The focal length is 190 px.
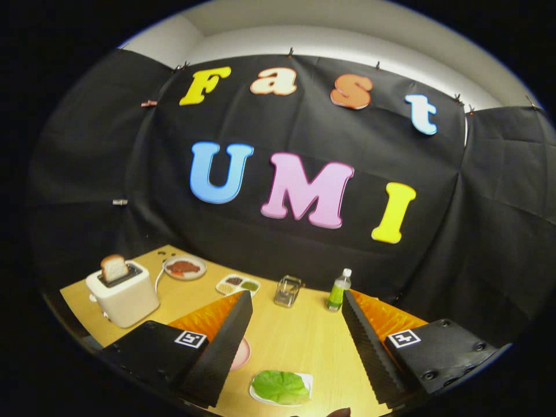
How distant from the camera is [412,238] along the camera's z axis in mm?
720

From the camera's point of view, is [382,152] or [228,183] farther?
[228,183]

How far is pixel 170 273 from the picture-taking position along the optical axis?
681 mm

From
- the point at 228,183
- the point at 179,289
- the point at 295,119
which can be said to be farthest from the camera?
the point at 228,183

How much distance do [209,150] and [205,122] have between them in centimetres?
19.8

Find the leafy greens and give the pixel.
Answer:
[281,387]

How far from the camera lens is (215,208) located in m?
0.90

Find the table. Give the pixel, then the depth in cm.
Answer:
(302, 335), 45.9 cm

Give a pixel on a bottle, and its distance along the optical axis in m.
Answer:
[338,291], 0.584 m

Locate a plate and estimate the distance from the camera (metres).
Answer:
[242,352], 0.345 metres

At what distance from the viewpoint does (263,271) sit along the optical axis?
0.89 metres

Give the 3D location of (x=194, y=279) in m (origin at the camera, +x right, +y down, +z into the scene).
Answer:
(-0.371, 0.341, 0.712)

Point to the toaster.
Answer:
(122, 295)

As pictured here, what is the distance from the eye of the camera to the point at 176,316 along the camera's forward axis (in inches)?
17.61

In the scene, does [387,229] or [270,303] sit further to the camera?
[387,229]

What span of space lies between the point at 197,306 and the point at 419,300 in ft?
3.33

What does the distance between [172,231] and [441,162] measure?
152.3cm

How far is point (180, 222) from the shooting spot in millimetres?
968

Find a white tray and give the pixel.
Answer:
(306, 380)

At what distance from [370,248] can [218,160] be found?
0.85 m

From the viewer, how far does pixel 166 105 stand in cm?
91.8

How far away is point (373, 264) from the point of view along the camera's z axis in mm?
771

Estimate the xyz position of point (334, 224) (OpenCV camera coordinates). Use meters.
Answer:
(0.242, 0.078, 0.788)
